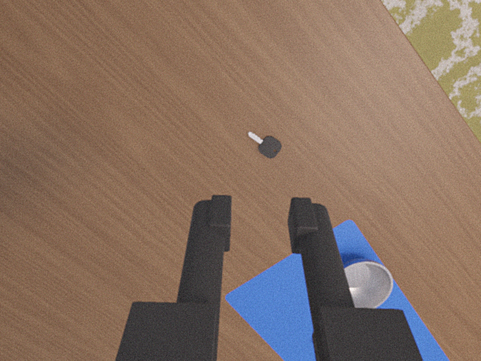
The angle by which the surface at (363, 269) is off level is 1 degree.
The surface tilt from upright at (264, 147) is 90 degrees.
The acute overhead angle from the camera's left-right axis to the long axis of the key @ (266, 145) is 35 degrees.
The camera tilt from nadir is 22 degrees.
